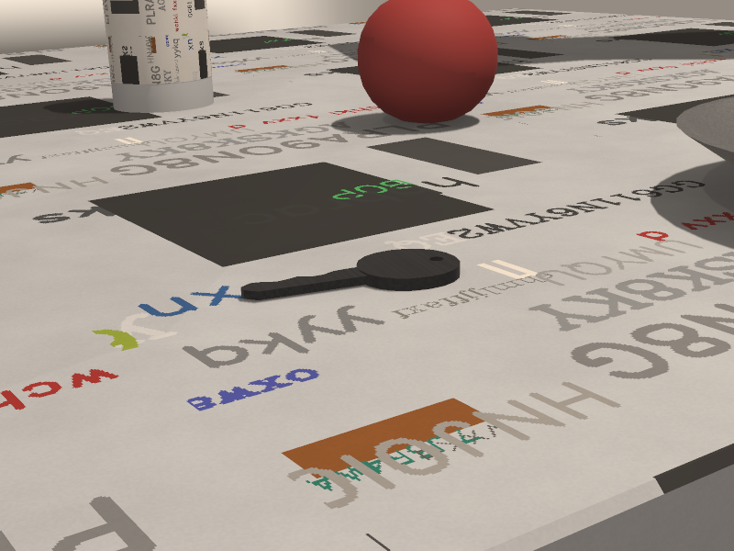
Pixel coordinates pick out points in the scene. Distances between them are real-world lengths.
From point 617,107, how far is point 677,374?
34.5cm

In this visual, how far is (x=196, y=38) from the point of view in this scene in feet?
1.93

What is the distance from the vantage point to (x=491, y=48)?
50.4 cm

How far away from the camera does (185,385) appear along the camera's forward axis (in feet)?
0.75

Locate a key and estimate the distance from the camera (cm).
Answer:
(370,274), 28.8 cm

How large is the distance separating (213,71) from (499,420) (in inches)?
23.17

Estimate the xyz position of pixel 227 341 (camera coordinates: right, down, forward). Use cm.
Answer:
(-3.2, 1.5, 25.4)

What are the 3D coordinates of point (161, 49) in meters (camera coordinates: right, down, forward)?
(-0.107, -0.118, 0.579)

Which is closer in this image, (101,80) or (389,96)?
(389,96)

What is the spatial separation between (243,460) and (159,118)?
400mm

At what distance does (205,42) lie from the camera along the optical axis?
59.7cm

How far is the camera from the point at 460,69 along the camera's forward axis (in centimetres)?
49.3

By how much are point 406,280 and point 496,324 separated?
0.111 feet

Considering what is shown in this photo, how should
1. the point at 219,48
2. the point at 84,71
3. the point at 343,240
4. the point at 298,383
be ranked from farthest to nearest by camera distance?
1. the point at 219,48
2. the point at 84,71
3. the point at 343,240
4. the point at 298,383

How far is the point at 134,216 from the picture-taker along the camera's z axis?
37.1 cm

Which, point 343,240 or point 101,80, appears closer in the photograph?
point 343,240

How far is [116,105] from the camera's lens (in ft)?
1.97

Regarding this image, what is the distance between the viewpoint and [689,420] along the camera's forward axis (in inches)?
8.09
